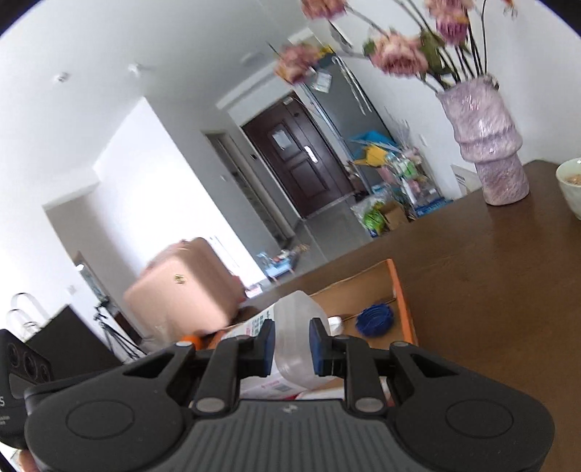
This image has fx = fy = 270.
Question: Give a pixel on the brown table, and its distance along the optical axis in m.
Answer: (490, 291), 0.3 m

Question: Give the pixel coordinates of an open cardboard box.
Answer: (401, 301)

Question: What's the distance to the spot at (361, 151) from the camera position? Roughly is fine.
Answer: Seen from the camera, the spot at (361, 151) lies at a depth of 2.6 m.

